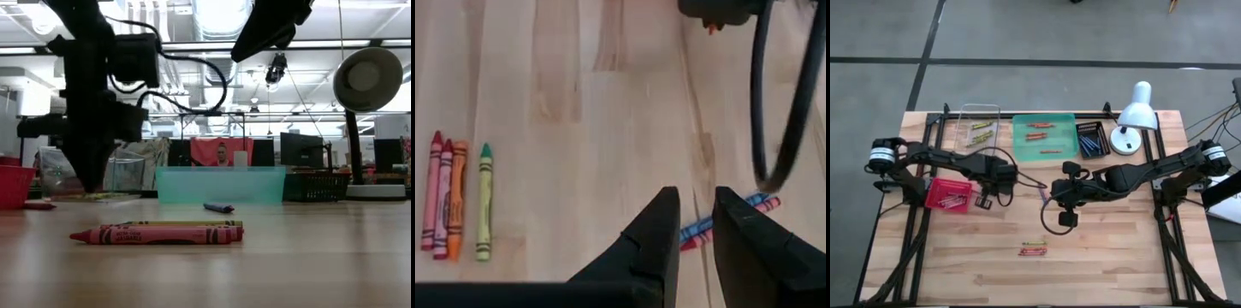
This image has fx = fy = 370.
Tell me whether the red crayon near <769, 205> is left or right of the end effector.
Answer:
right
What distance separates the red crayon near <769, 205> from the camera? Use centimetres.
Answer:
30.4
